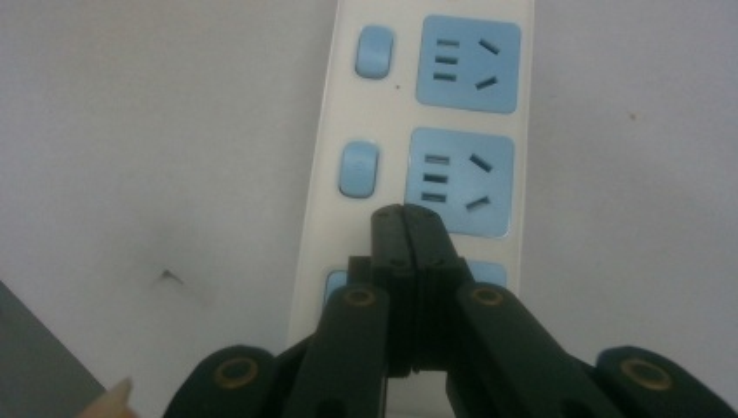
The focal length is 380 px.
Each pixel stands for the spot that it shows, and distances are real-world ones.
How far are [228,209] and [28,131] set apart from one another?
0.089 metres

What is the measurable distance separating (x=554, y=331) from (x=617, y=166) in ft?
0.235

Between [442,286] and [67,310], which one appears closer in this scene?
[442,286]

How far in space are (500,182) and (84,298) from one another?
0.525ft

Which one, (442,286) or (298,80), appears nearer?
(442,286)

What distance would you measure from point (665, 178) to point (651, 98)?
3.4cm

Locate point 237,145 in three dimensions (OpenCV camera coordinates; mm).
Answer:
(-53, -26, 153)

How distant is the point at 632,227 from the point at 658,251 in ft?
0.045

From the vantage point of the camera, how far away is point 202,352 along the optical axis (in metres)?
0.143

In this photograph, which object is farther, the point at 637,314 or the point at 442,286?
the point at 637,314

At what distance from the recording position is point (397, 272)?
0.075 meters

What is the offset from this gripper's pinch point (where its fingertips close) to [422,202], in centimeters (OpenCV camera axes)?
(0.8, -0.8, 0.9)

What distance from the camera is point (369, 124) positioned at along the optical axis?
12.5 centimetres

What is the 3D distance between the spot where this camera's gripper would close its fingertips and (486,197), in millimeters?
32

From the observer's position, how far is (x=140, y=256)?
0.147 meters

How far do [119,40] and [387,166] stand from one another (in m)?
0.130

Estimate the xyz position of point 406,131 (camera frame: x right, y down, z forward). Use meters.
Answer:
(0.013, -0.025, 0.125)

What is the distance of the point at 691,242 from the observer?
149mm

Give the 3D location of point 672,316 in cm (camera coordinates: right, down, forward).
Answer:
(11.8, 4.2, 14.5)

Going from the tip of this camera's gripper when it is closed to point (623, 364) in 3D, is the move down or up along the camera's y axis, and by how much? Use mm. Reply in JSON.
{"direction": "down", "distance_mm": 17}

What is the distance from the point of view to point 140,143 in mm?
153

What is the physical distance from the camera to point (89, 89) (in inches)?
6.14

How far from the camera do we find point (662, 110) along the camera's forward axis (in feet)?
0.513

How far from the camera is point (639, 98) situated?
15.7 centimetres

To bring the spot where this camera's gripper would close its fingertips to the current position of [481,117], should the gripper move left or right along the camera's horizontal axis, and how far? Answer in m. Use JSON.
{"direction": "right", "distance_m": 0.029}
